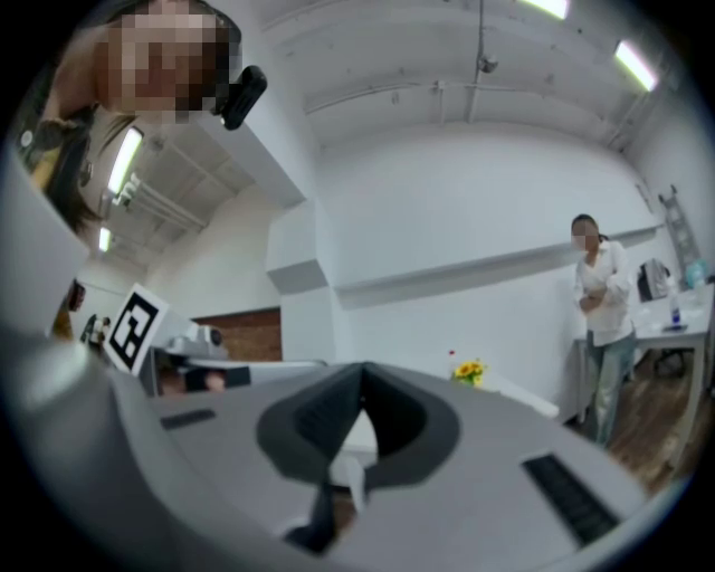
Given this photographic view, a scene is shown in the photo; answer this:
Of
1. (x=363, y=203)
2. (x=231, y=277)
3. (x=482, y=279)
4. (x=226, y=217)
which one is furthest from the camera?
(x=226, y=217)

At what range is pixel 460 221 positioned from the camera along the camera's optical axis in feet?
3.16

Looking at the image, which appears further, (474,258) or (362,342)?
(362,342)

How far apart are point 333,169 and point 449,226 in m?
1.14

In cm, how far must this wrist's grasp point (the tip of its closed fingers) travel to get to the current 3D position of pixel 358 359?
107.2

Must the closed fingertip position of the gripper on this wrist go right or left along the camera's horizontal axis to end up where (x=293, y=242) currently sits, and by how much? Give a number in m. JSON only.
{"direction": "left", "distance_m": 0.428}

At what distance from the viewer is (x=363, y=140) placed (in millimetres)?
1413

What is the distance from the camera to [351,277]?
1052mm

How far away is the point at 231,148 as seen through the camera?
0.65 meters

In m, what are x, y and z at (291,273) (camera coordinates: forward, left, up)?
(1.024, 0.442, 0.060)

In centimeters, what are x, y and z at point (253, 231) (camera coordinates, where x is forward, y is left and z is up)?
(150.3, 109.0, 51.5)

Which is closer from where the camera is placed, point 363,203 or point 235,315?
point 363,203

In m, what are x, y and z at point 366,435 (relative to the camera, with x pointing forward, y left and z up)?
(0.620, -0.030, -0.706)

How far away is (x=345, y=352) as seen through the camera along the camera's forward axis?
104.8cm

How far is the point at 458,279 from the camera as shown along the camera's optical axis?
40.66 inches

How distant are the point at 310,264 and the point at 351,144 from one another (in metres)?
1.39

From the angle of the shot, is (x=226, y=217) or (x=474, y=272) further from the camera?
(x=226, y=217)

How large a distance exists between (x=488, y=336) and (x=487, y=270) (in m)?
0.44

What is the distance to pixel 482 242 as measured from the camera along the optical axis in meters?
0.90

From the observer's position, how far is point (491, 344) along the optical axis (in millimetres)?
885

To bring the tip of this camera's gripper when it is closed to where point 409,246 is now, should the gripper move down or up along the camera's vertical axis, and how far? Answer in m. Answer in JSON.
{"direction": "up", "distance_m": 0.278}

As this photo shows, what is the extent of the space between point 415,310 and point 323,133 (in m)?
1.93

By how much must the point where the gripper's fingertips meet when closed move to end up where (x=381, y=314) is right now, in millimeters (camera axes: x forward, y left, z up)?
(1002, -148, -162)

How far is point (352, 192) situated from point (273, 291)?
99.5cm

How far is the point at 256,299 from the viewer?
1.25m

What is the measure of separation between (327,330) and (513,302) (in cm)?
123.7

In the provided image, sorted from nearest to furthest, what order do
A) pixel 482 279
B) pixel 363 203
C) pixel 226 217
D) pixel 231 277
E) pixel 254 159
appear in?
pixel 254 159, pixel 482 279, pixel 363 203, pixel 231 277, pixel 226 217
